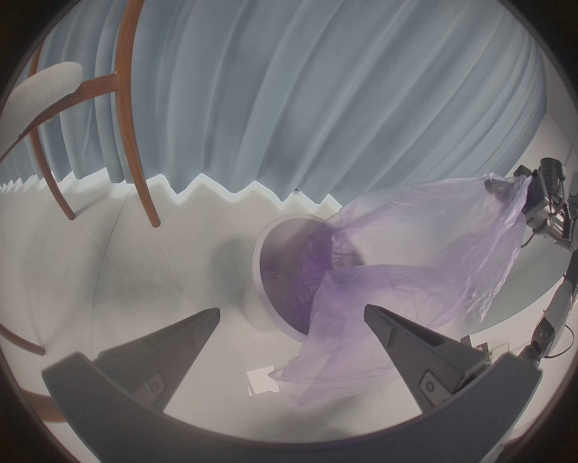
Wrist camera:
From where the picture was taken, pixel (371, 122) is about 16 in away.
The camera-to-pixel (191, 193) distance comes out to 19 in.
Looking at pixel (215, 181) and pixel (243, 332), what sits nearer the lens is pixel (243, 332).
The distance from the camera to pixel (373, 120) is 16 in.
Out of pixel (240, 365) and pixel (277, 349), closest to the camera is pixel (240, 365).
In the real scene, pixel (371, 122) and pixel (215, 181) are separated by 23 in, point to point.
